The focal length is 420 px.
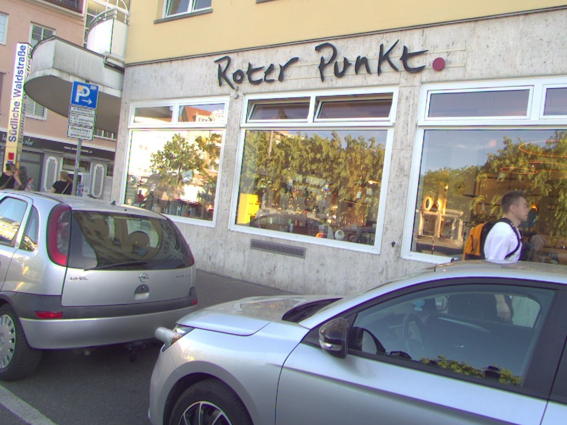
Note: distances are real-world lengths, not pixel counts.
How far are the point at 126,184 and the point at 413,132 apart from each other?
7.11 metres

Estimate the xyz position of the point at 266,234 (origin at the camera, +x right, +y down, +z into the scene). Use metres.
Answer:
(-0.30, 0.41, 7.89)

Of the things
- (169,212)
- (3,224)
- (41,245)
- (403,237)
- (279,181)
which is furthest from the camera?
(279,181)

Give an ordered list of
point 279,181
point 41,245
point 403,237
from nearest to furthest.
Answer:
1. point 41,245
2. point 403,237
3. point 279,181

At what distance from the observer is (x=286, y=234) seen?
7581 millimetres

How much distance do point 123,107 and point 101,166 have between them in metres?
17.8

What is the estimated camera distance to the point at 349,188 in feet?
39.5

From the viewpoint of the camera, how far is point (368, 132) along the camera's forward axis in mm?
7063

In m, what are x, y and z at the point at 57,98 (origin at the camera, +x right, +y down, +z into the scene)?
(-6.04, -2.95, 12.09)

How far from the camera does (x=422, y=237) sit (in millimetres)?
6220

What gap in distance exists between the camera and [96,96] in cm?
805

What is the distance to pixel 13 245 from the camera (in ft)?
12.1

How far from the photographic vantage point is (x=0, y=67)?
24.3 m

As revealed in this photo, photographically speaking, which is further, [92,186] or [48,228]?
[92,186]

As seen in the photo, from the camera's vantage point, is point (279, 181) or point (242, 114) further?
point (279, 181)

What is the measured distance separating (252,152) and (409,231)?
12.5ft

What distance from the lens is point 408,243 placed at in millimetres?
6242

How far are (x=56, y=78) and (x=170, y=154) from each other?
9.73 ft

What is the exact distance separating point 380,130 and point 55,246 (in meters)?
4.88

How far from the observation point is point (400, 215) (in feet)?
20.7

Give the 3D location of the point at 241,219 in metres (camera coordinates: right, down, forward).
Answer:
(-0.83, 0.15, 8.64)

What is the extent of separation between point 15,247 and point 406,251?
4831 mm

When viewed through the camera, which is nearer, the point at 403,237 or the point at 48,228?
the point at 48,228
